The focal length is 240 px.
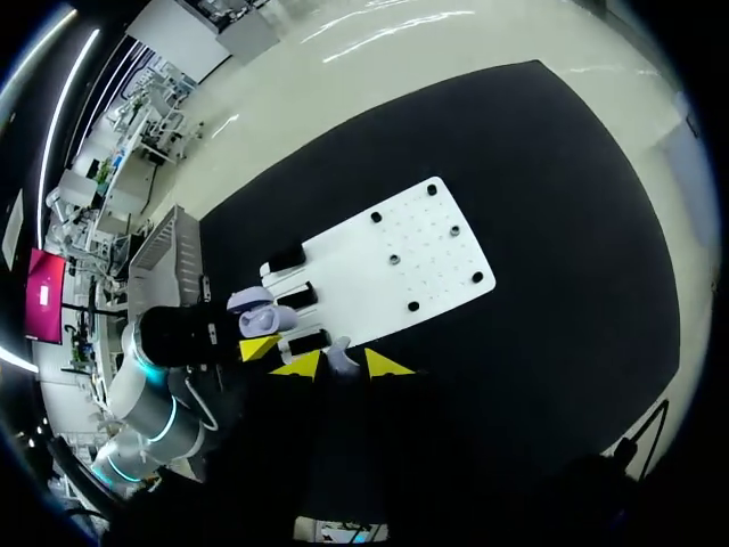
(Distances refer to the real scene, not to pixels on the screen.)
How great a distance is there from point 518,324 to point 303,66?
8.726 feet

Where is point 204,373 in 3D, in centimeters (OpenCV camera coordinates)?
(-29.1, 21.3, 38.1)

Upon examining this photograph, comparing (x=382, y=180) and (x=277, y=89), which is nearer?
(x=382, y=180)

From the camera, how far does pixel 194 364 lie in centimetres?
21.1

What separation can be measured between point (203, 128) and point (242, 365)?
3187 millimetres

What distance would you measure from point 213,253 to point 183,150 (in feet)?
10.08

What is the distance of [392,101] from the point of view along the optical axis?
0.34 meters

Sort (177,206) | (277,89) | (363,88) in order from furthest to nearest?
(277,89) > (363,88) > (177,206)

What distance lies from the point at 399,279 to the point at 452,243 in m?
0.08

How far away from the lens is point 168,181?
232.6 centimetres

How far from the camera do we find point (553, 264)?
8.44 inches

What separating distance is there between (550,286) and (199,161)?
2833mm

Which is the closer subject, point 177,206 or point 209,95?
point 177,206

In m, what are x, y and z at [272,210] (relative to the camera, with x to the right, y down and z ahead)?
(-0.132, -0.094, 0.385)

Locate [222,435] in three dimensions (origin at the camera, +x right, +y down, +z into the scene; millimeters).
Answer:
(-256, 339, 341)

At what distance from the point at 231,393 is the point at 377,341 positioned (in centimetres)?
28.9

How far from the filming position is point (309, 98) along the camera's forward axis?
1571 mm

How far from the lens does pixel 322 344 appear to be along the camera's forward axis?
0.926ft

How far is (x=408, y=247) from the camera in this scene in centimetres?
28.4

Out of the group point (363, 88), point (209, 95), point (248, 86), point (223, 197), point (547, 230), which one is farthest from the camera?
point (209, 95)

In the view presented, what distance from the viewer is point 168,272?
497 mm

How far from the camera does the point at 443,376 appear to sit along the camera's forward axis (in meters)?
0.24
